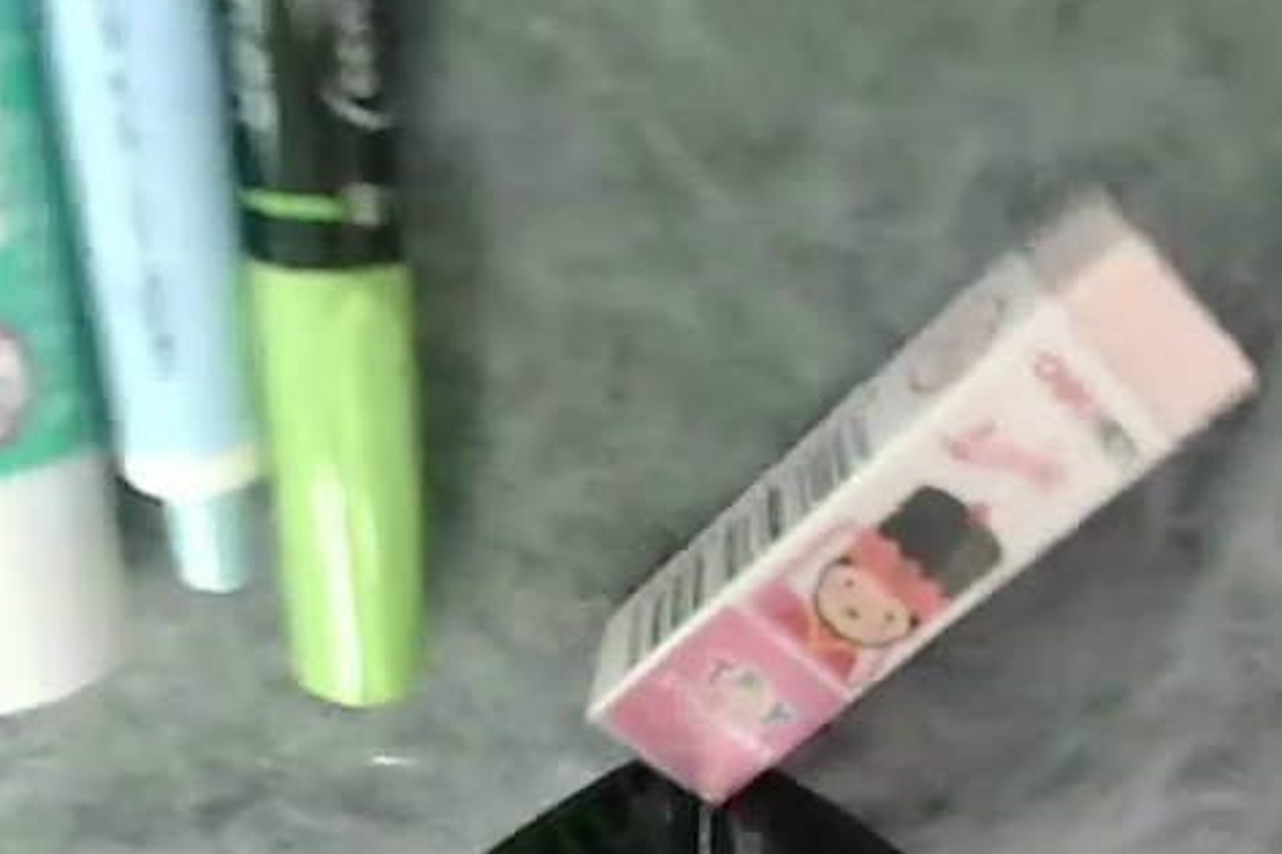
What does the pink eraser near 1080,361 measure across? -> 0.022 meters.
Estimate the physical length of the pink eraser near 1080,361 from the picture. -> 0.064 meters.
